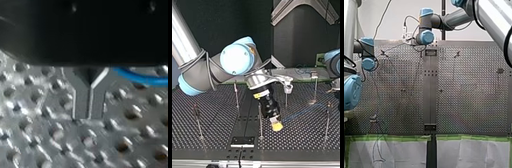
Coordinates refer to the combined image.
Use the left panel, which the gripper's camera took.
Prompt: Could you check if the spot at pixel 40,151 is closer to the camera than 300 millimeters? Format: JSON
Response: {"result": true}

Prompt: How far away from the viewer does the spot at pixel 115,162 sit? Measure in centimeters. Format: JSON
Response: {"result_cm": 18.8}

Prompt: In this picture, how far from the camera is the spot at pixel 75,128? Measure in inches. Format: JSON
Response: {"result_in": 8.0}

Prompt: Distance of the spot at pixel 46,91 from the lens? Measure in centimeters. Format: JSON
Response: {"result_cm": 21.9}

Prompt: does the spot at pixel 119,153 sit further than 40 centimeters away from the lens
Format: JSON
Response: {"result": false}

